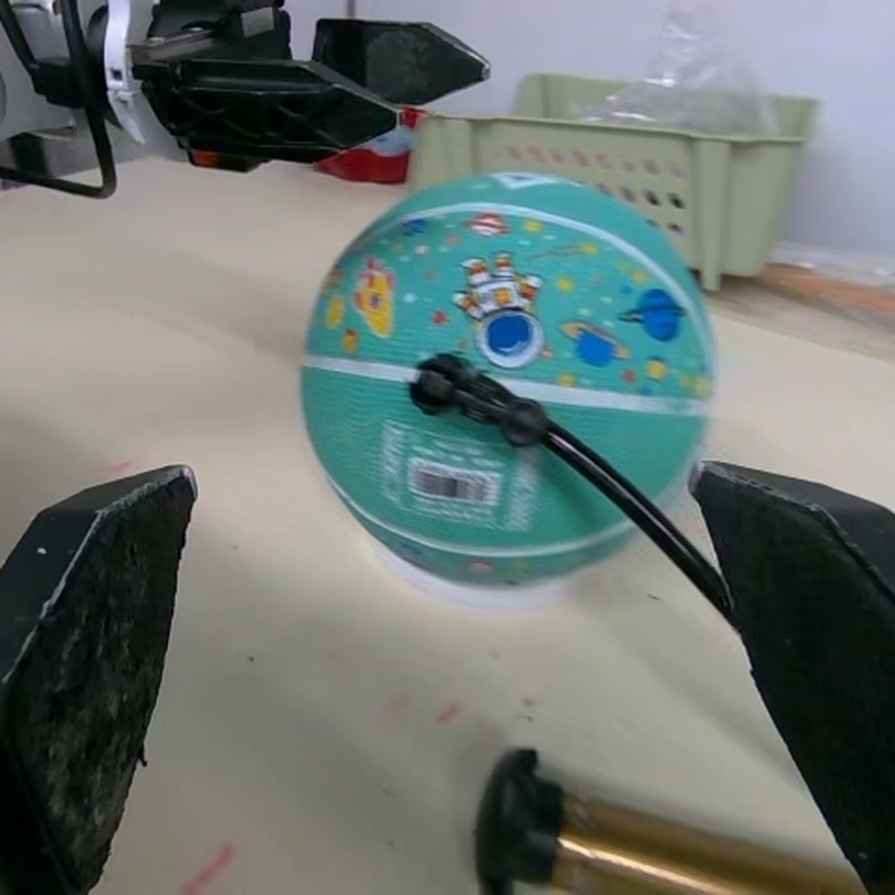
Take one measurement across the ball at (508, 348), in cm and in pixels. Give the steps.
True span ≈ 15.9 cm
Opposite edges: (508, 174), (508, 586)
Span in the image = 586 − 174 = 412 px
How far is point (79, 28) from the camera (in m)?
0.256
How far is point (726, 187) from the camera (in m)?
0.537
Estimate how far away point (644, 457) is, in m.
0.255
